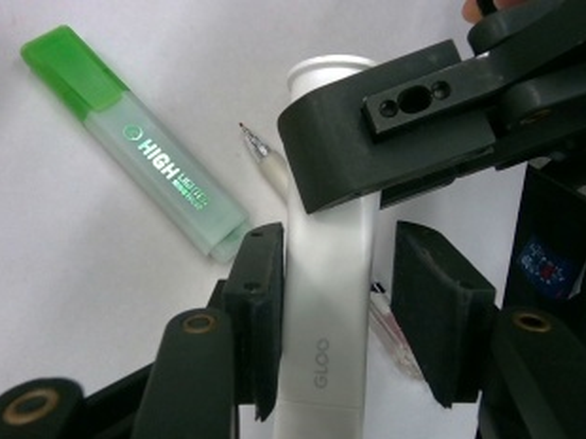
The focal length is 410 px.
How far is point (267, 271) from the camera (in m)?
0.08
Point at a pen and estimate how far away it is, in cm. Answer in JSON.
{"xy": [275, 167], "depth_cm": 18.6}
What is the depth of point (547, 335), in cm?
6.4
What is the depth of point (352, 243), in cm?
8.7
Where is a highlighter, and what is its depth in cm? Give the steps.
Pixel: (201, 209)
Endpoints: (117, 161), (157, 123)
Size in pixels = sqrt((157 - 117)^2 + (161 - 123)^2) = 55 px
Real size ≈ 2.3 cm
Depth = focal length * real size / size in pixels = 410 * 2.3 / 55 = 17.1 cm
